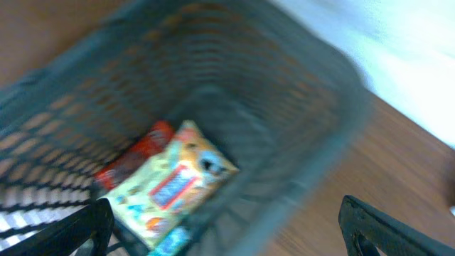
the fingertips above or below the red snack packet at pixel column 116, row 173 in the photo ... below
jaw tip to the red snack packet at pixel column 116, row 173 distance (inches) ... 16.0
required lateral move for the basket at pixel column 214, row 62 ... left
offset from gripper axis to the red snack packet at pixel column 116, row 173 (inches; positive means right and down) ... -8.4, 7.7
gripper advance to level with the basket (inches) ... 15.8
